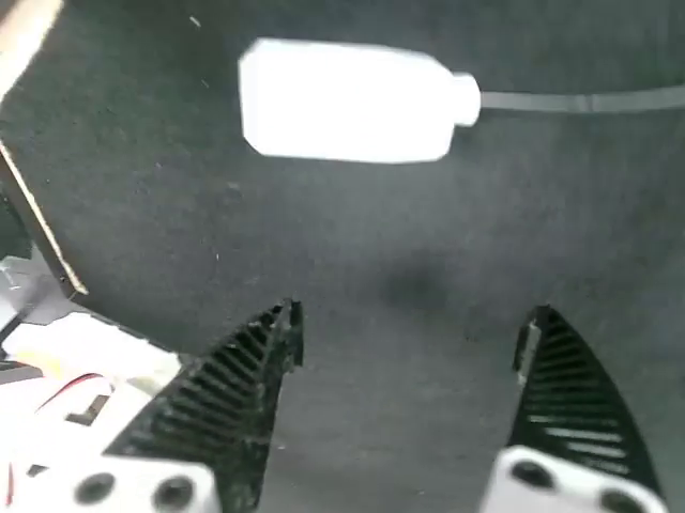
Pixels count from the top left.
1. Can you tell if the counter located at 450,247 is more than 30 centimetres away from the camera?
No.
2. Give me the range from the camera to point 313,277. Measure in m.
0.191
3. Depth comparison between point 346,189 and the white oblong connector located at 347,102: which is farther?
point 346,189
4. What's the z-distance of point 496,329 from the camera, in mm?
188
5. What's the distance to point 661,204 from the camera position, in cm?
14.5
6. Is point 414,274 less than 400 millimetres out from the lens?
Yes.
